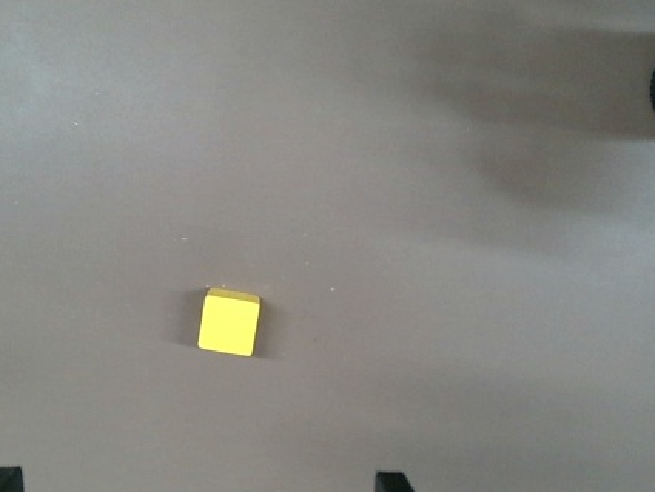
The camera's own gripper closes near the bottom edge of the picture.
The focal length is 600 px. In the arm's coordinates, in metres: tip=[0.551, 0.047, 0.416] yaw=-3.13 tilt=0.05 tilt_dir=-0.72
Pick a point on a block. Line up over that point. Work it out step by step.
Block: at (228, 327)
Going straight down, the gripper lands at: (243, 301)
Gap right in the picture ~ -0.014 m
Gap up in the picture ~ -0.024 m
Picture right, in the arm's axes = (cos(yaw), sin(yaw)) = (cos(-3.13), sin(-3.13)) = (-1.000, -0.012)
Picture up, in the arm's axes = (-sin(yaw), cos(yaw)) = (0.012, -1.000)
Move = gap right * picture right + gap up * picture up = -0.014 * (-1.000, -0.012) + (-0.024) * (0.012, -1.000) = (0.014, 0.024) m
Target = tip + move = (0.551, 0.047) + (0.014, 0.024) = (0.565, 0.071) m
Distance to move = sqrt(0.014**2 + 0.024**2) = 0.028 m
Already lined up (within 0.02 m)? 0.028 >= 0.02, so no
